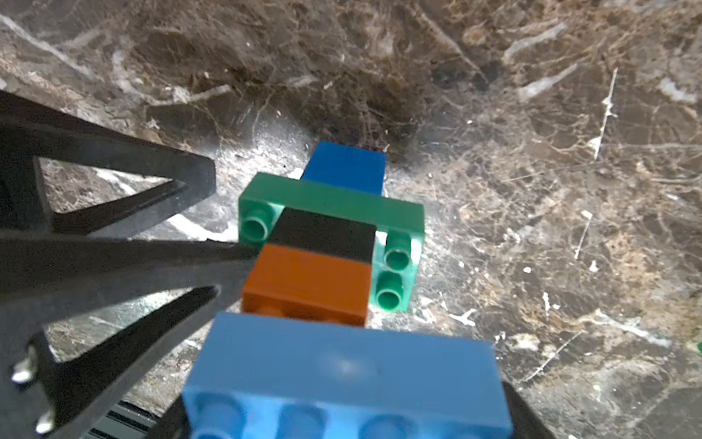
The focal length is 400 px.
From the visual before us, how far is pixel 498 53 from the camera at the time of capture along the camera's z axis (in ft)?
0.51

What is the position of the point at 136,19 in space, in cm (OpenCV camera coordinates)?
(-9.4, -8.2, 16.6)

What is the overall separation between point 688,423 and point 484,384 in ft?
0.76

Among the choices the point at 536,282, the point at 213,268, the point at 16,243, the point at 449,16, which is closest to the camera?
the point at 16,243

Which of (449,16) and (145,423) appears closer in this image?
(449,16)

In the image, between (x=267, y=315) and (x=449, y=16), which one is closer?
(x=267, y=315)

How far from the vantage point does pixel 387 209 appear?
0.14 meters

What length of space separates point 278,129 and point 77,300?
0.11m

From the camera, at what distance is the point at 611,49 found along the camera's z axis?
14.8 cm

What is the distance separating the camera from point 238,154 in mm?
191

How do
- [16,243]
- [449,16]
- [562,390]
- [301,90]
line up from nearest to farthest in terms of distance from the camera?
[16,243]
[449,16]
[301,90]
[562,390]

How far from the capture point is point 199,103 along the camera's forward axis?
181 millimetres

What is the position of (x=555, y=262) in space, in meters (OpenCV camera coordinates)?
(0.099, 0.019, 0.196)

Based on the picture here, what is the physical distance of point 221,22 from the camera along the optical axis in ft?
0.53

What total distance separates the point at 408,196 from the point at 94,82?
6.24 inches

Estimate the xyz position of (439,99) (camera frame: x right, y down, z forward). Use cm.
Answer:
(3.8, -4.8, 16.6)

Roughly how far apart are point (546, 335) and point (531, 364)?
0.02 metres

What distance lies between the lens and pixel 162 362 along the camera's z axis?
0.898ft

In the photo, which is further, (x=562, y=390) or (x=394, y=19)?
(x=562, y=390)

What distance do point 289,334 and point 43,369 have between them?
0.07m

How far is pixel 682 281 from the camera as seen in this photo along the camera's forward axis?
0.19 metres

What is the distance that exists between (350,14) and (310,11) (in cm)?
1.6

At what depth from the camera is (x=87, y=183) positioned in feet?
0.69
